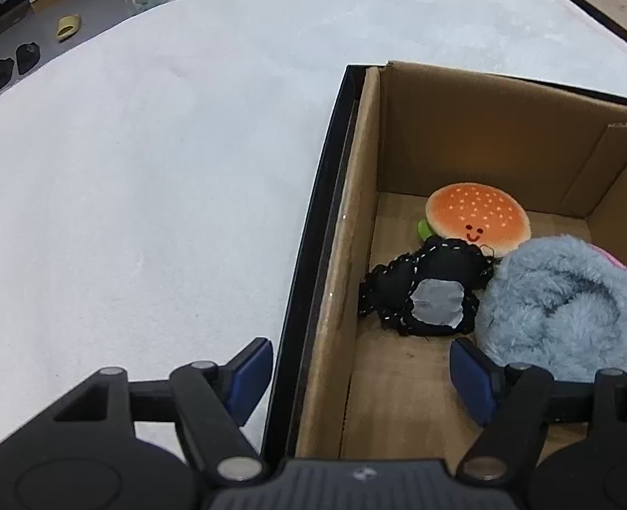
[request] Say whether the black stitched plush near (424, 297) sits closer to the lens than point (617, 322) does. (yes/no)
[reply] No.
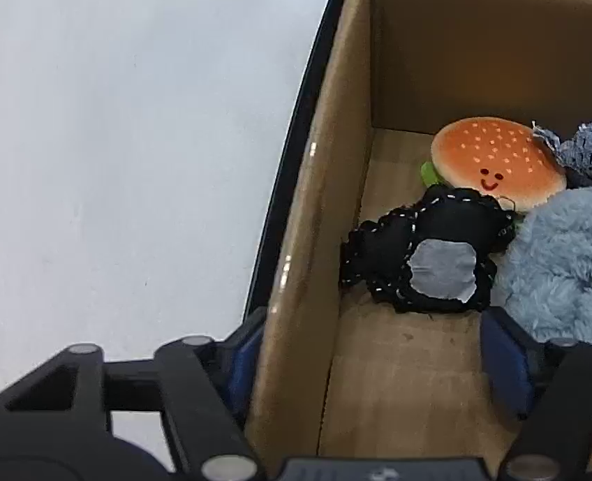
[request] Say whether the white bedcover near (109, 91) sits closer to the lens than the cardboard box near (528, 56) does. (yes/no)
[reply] No.
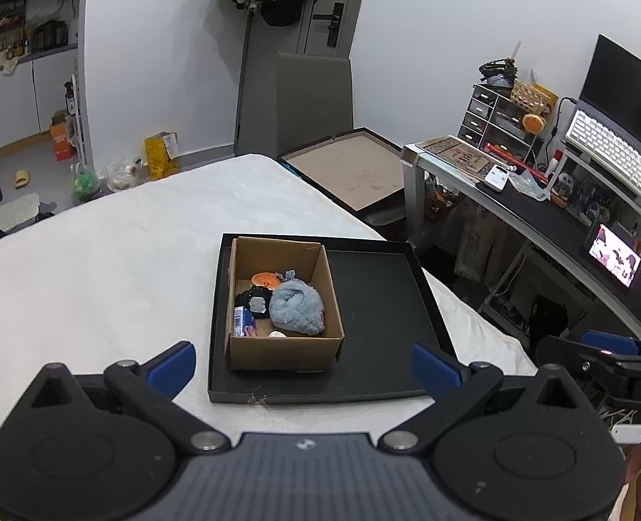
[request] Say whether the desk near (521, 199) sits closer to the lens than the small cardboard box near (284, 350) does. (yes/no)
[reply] No.
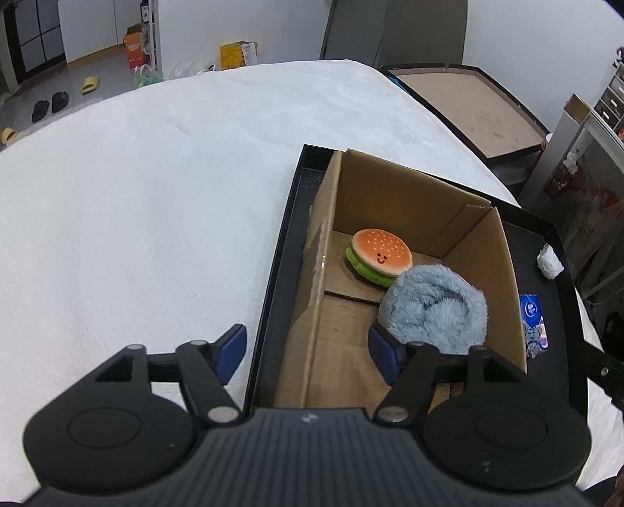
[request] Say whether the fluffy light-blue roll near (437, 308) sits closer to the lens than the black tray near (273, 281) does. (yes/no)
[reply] Yes.
